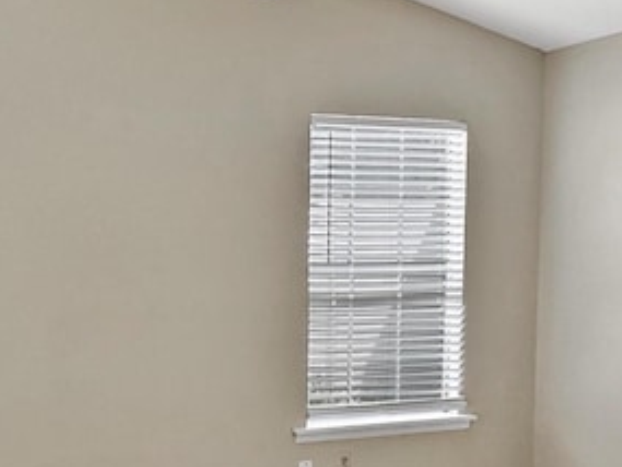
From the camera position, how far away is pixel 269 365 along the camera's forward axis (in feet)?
14.2

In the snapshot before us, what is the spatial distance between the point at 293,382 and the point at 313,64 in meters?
1.45

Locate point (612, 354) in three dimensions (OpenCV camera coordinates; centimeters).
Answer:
(139, 57, 451)

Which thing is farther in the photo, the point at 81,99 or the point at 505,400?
the point at 505,400

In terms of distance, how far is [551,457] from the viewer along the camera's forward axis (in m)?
4.87

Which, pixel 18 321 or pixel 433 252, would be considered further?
pixel 433 252

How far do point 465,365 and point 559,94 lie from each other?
1.41 meters

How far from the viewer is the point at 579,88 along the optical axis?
4805mm

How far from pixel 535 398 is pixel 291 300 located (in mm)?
1477

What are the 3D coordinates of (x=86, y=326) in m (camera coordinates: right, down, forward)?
(-0.94, 0.39, 3.98)

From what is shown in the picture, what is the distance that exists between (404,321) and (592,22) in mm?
1576

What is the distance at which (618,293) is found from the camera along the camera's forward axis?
14.7 feet

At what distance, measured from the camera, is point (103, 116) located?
13.3 ft

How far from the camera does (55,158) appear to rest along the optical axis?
3.95 m

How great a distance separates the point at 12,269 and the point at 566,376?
2699 millimetres

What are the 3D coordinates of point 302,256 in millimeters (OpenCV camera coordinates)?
(-42, 109, 4414)

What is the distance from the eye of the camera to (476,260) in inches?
190

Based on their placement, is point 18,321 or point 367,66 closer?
point 18,321

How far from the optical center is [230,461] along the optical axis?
13.9 feet

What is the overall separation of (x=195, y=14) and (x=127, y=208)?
2.91 ft

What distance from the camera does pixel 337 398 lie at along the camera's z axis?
4483 mm
